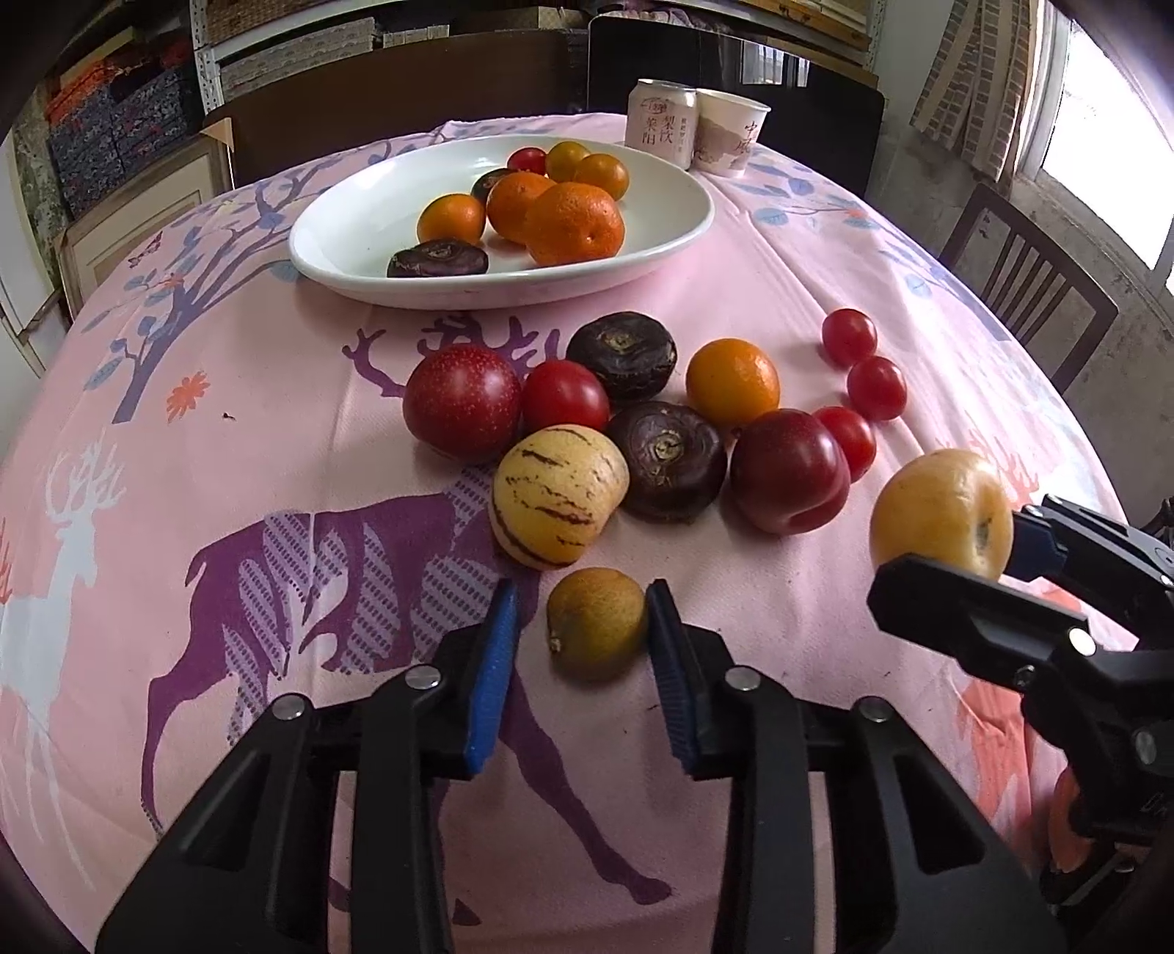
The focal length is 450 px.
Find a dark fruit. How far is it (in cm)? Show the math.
Location: (674, 452)
Endpoints: (657, 401), (682, 520)
Size in the image = sqrt((682 - 657)^2 + (520 - 401)^2) = 122 px
Real size ≈ 4.0 cm
Distance = focal length * real size / size in the image = 450 * 4.0 / 122 = 14.8 cm
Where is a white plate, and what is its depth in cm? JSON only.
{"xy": [344, 240], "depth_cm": 22.3}
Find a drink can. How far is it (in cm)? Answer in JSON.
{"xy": [662, 111], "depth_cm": 28.5}
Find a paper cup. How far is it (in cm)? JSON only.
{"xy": [727, 120], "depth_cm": 29.4}
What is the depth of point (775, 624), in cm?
12.7
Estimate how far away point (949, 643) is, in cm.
6.6
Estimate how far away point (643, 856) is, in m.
0.088
